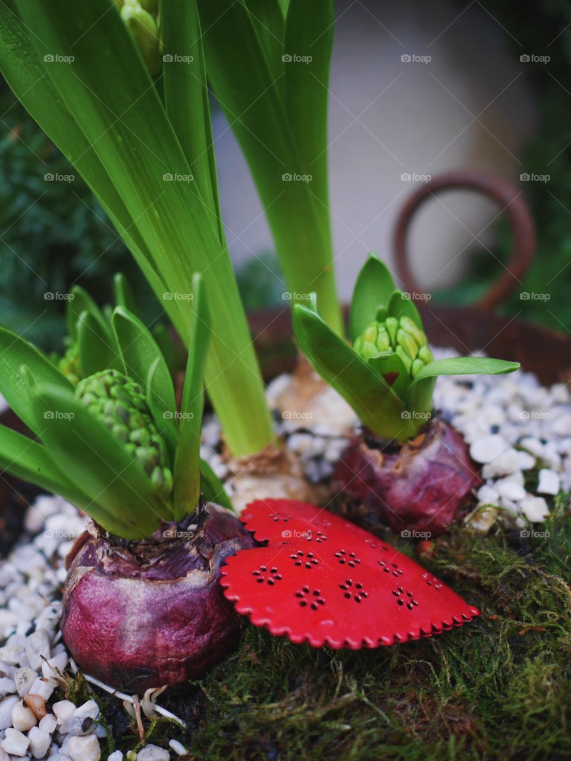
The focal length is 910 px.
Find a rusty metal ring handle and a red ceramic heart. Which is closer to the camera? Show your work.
Rusty metal ring handle: at (505, 204), depth: about 44.3 cm
Red ceramic heart: at (335, 581), depth: about 26.6 cm
Depths: 26.6 < 44.3
Closer to the camera: red ceramic heart
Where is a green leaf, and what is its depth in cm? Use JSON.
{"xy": [192, 410], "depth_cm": 25.9}
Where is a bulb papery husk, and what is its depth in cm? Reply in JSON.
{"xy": [154, 602], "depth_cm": 26.7}
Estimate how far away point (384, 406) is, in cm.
30.5
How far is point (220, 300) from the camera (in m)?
0.315
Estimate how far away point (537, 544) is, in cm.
31.0
